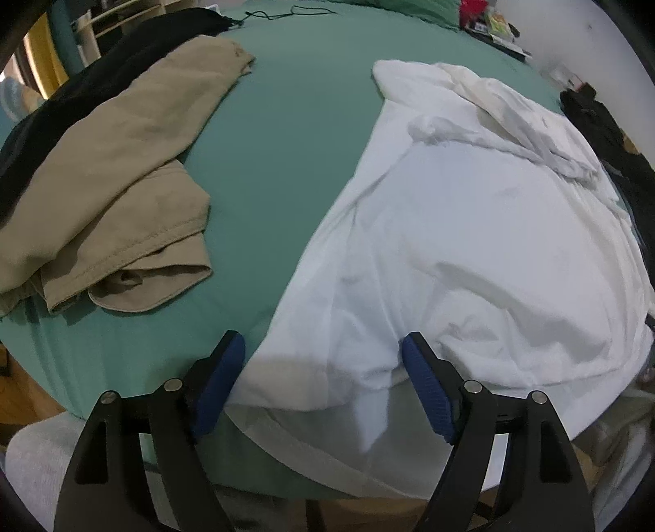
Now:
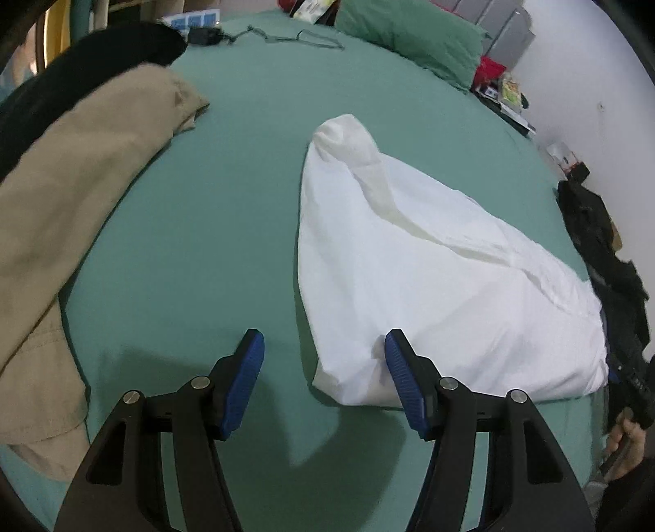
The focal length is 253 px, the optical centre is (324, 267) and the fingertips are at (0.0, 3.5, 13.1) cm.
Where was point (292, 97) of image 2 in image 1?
[313, 48]
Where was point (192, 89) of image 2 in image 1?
[243, 48]
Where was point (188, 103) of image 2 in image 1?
[244, 56]
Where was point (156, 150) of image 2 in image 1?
[231, 84]
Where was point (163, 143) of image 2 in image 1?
[235, 79]
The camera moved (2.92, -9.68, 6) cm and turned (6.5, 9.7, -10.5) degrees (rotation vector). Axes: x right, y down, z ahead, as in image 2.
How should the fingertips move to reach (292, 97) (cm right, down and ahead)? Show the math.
Match in image 1: (313, 48)
Lens distortion: too large to triangulate
Depth ≈ 23.6 cm
Right of the camera ≈ -3.6 cm
Down from the camera ≈ -19.1 cm
Offset = (right, down, depth) - fingertips = (-3.6, -19.1, 23.6) - (0.0, 3.5, 13.1) = (-3.6, -22.6, 10.5) cm
If I closed now, would that point be between the fingertips? no
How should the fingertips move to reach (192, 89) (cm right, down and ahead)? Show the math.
Match in image 1: (243, 48)
Lens distortion: too large to triangulate
Depth ≈ 15.6 cm
Right of the camera ≈ -11.5 cm
Down from the camera ≈ -15.6 cm
Offset = (right, down, depth) - fingertips = (-11.5, -15.6, 15.6) - (0.0, 3.5, 13.1) = (-11.5, -19.1, 2.5) cm
If I closed now, would that point be between the fingertips? no
